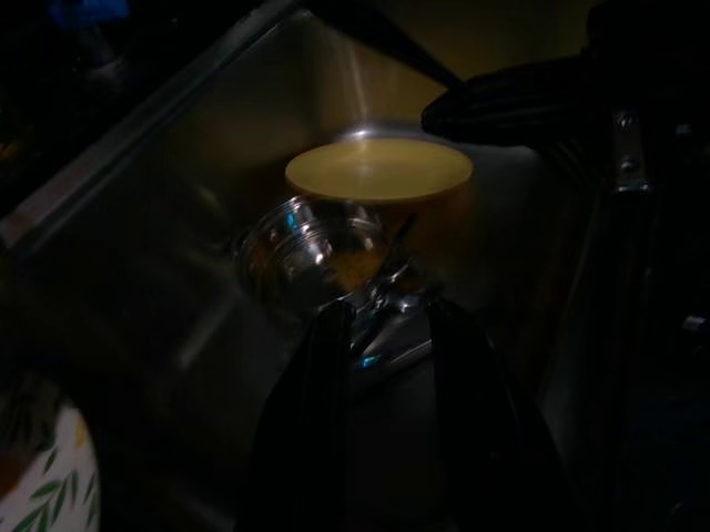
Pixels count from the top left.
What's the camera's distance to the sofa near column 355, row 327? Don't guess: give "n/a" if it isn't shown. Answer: n/a
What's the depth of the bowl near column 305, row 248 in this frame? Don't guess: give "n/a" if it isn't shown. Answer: 49 cm
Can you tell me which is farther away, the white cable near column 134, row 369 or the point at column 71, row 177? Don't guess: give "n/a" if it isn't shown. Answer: n/a
